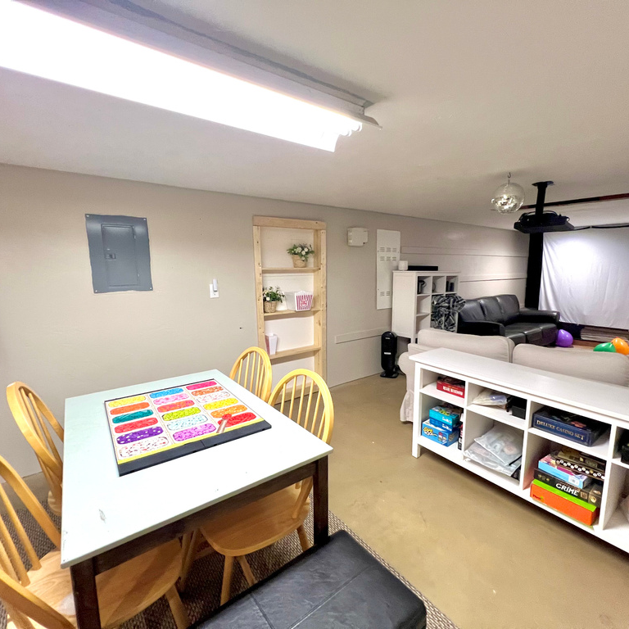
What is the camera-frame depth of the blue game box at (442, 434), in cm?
229.6
